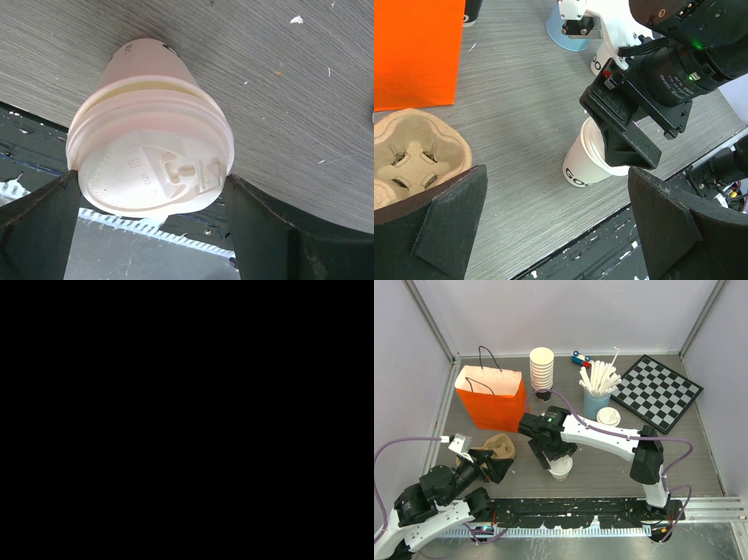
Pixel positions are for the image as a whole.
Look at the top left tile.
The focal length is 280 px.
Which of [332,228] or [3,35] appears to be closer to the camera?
[332,228]

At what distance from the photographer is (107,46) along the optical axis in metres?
0.223

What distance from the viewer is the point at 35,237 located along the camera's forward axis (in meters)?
0.087

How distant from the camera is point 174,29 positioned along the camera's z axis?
0.223 metres

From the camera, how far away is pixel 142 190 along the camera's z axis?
14.2cm

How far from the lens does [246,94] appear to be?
0.275 meters

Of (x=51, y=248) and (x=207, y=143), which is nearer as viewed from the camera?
(x=51, y=248)

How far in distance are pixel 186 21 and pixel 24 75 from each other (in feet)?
0.470

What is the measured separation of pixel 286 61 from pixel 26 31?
219 mm

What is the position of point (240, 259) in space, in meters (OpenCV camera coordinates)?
(0.022, 0.051, 0.120)

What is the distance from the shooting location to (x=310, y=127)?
12.39 inches

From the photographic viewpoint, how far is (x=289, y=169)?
13.95 inches

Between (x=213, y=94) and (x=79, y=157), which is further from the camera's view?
(x=213, y=94)

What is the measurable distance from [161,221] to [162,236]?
38 mm

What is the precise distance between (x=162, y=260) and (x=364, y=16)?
0.416 meters

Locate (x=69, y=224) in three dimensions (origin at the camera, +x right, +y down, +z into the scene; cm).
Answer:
(-5.4, 3.9, 12.2)

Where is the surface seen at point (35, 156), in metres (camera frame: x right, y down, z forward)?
(-0.162, 0.018, 0.283)

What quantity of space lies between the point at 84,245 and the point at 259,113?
31.1 centimetres

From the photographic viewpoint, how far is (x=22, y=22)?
20.0 cm

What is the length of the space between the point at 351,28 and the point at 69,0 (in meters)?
0.228

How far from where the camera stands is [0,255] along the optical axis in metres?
0.066

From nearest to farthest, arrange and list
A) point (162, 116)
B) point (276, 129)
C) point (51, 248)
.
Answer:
point (51, 248) < point (162, 116) < point (276, 129)

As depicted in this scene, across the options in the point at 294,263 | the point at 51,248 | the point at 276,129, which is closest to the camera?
the point at 294,263
